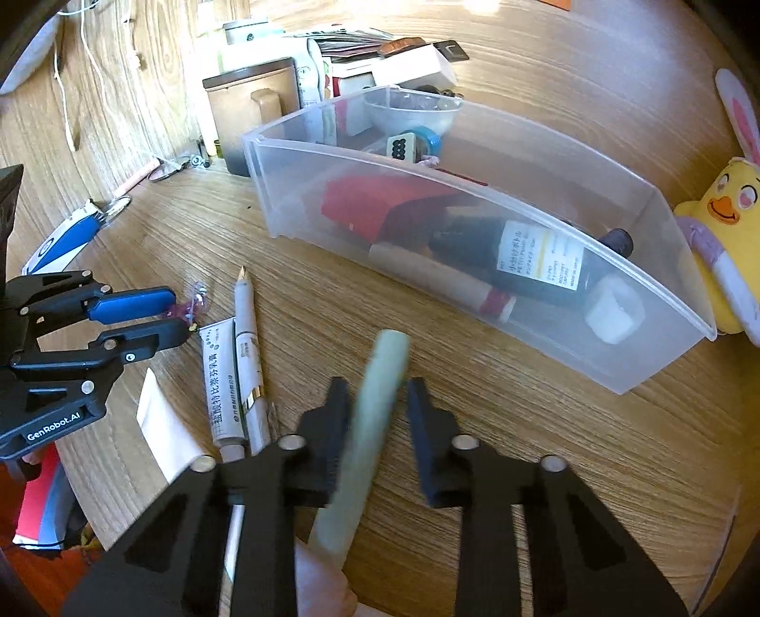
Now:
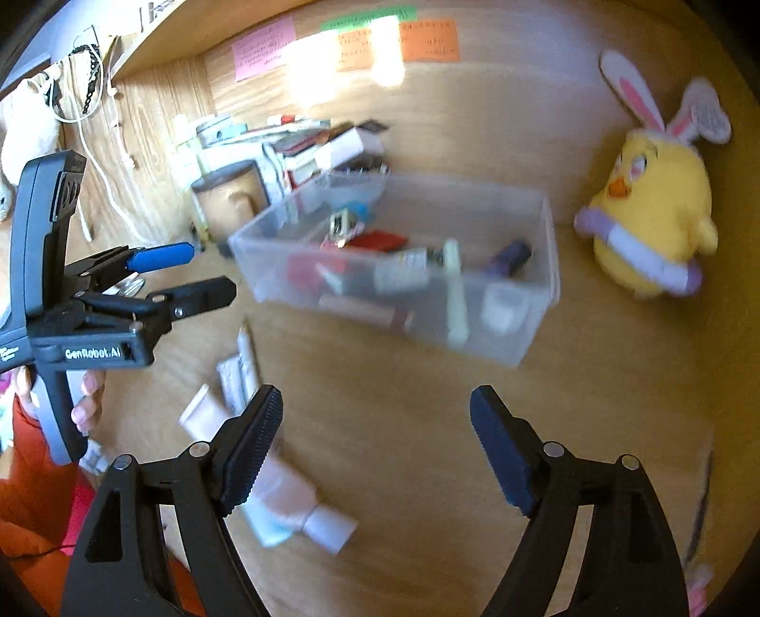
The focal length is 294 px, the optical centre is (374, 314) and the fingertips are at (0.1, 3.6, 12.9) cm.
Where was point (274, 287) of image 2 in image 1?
[299, 216]
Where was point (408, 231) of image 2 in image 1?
[486, 181]
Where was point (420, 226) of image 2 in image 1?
[500, 179]
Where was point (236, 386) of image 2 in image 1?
[225, 369]
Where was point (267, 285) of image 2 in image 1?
[289, 211]
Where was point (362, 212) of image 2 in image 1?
[431, 141]
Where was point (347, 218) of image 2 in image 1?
[415, 142]
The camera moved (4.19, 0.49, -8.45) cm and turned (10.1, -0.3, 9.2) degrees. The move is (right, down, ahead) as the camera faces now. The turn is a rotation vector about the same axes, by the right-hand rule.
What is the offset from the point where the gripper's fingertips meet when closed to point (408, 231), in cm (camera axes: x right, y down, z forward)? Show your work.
Match in image 1: (486, 181)
Lens distortion: too large to triangulate
Estimated depth ≈ 33.6 cm
Right of the camera ≈ 3.9 cm
Down from the camera ≈ -9.8 cm
Offset = (right, down, depth) - fingertips = (3.9, -9.8, 33.6) - (0.1, 3.6, 12.9) = (3.8, -13.4, 20.7) cm
Would closing now pinch that exact spot? no
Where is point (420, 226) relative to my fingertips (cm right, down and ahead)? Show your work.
Match in image 1: (500, 179)
Lens distortion: too large to triangulate
Estimated depth ≈ 32.3 cm
Right of the camera ≈ 5.2 cm
Down from the camera ≈ -10.1 cm
Offset = (right, down, depth) - fingertips = (5.2, -10.1, 32.3) - (0.1, 3.6, 12.9) = (5.1, -13.7, 19.4) cm
Would closing now pinch that exact spot? no
